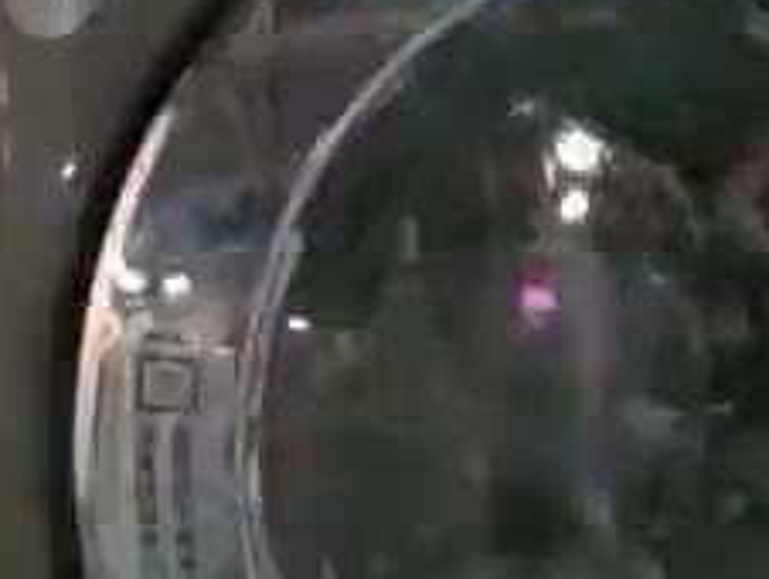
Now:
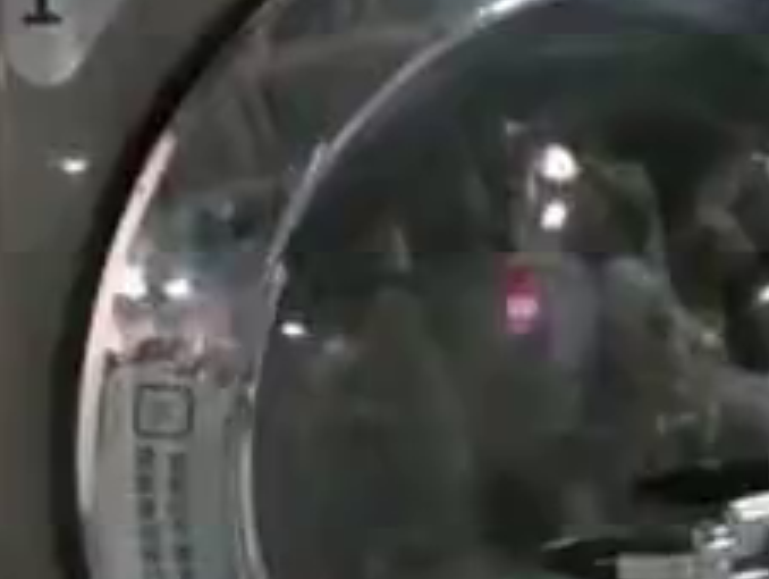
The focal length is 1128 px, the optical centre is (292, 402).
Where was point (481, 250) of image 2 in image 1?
[494, 242]
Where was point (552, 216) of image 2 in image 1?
[570, 208]
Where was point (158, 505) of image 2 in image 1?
[157, 489]
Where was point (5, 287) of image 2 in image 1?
out of view
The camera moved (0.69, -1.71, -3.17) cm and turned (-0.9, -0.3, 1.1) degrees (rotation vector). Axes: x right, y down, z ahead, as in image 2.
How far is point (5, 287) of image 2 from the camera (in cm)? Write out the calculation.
Same point in image 1: out of view, so can't triangulate
Depth by eye ≈ 52.5 cm
